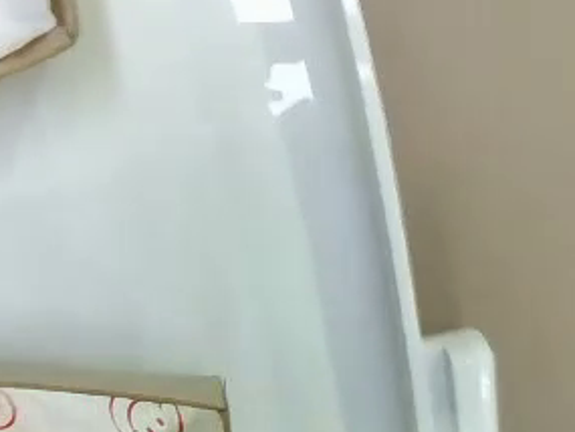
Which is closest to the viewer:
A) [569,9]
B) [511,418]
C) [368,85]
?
[368,85]

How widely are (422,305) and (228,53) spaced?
0.08 metres

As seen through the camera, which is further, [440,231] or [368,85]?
[440,231]

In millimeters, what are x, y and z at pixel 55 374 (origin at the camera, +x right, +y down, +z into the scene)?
(-58, 39, 174)

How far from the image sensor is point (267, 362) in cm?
17.5

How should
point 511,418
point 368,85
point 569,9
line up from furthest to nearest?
point 511,418, point 569,9, point 368,85

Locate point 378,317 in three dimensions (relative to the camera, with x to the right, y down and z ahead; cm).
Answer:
(2.1, 2.3, 17.0)

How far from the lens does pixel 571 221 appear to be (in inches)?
7.18

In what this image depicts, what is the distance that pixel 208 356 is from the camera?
175mm

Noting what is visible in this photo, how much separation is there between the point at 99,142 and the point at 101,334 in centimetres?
4.7

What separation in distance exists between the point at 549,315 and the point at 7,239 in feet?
0.46

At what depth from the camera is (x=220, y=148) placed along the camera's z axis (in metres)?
0.16

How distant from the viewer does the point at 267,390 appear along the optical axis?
177mm

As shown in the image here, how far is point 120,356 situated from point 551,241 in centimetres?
11.4

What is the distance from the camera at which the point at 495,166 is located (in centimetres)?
17.7

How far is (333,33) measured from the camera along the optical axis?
15.2cm

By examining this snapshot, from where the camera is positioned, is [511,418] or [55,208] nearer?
[55,208]

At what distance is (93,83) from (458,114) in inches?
3.35

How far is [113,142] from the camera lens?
161mm

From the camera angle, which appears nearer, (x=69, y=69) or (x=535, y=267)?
(x=69, y=69)

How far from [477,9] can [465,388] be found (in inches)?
3.47

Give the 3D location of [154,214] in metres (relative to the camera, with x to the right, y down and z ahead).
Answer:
(-0.030, 0.000, 0.165)

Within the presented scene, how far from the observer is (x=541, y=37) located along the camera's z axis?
6.72 inches
